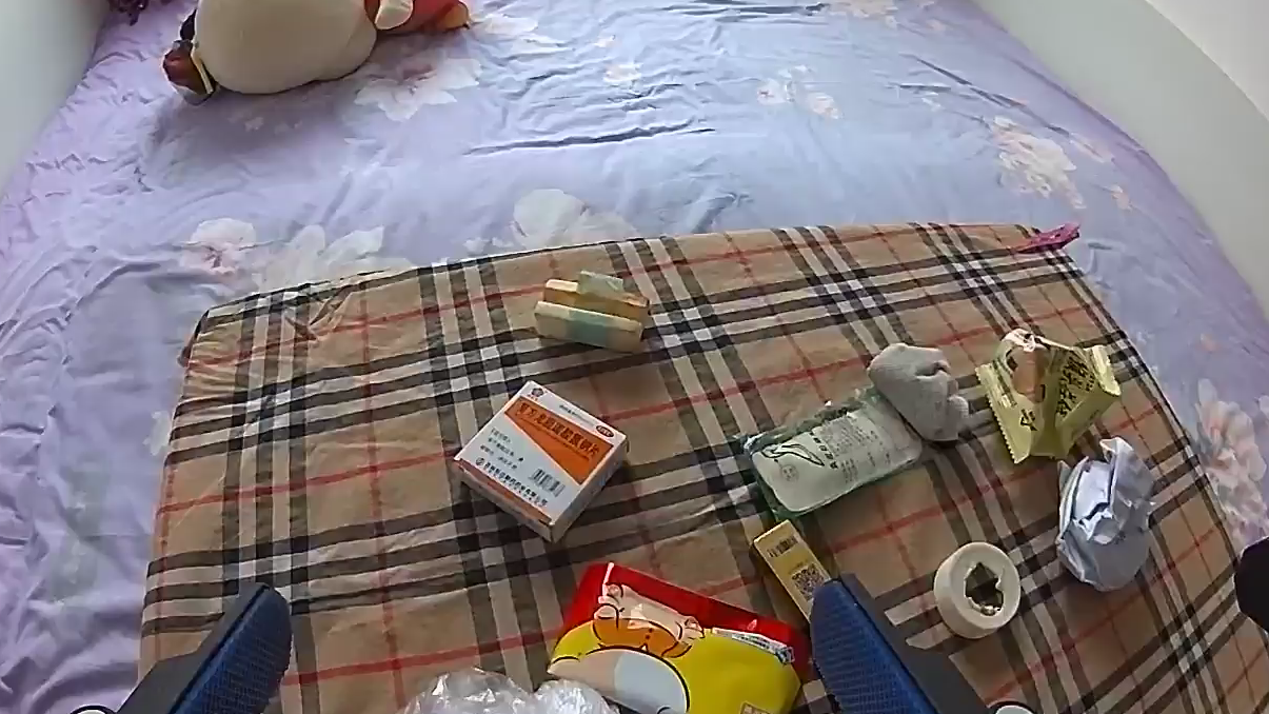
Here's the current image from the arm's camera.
| grip width for the orange-white box at pixel (540,458) (millimetres) | 53 |
| front-most of the orange-white box at pixel (540,458), the plush toy at pixel (294,12) | orange-white box |
